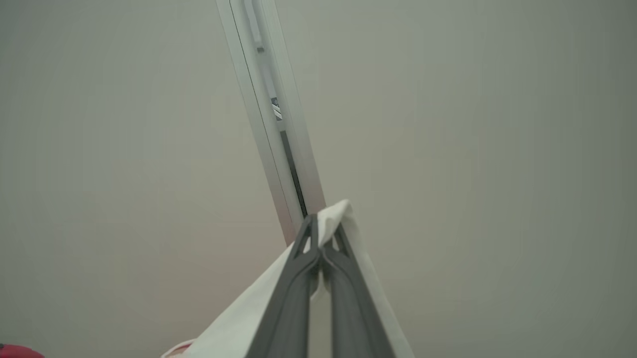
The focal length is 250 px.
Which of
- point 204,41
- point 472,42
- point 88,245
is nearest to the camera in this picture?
point 472,42

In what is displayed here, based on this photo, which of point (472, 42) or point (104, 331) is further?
point (104, 331)

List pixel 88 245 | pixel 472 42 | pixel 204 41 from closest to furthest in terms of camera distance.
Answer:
pixel 472 42 → pixel 204 41 → pixel 88 245

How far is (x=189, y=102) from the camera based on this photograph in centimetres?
37.3

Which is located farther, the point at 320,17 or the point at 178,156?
the point at 178,156

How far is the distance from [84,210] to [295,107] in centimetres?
42.1

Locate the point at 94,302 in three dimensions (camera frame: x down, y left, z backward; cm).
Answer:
(20.1, 43.2, -46.1)

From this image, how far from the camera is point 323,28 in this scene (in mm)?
331

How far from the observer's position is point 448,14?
0.993 ft

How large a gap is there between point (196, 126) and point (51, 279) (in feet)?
1.480

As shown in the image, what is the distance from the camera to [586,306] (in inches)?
13.05

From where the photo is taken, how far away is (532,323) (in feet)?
1.147

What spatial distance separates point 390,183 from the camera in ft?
1.155

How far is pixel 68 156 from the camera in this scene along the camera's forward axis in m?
0.413

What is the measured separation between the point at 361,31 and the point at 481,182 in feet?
0.850

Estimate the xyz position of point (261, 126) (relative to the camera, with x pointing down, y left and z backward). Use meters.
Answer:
(-0.108, 0.084, -0.363)

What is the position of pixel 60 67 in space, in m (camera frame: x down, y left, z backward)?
(-0.205, 0.402, -0.363)

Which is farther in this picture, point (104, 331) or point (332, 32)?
point (104, 331)

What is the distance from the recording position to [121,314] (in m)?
0.456

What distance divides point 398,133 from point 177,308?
471 millimetres

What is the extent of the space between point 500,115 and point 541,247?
7.50 inches

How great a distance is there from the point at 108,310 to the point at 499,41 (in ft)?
2.523

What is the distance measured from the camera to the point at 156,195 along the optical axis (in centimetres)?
40.5
